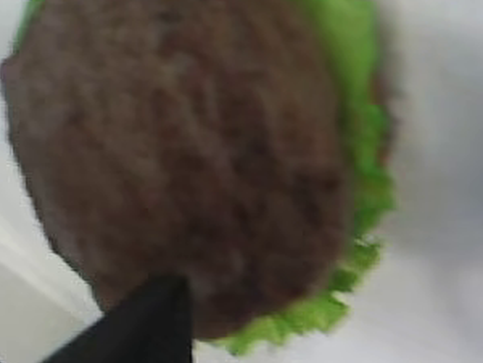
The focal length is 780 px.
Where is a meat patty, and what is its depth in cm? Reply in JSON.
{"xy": [173, 102], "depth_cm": 15.3}
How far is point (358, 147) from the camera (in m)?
0.17
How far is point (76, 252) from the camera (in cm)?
17.4
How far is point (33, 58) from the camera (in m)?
0.17
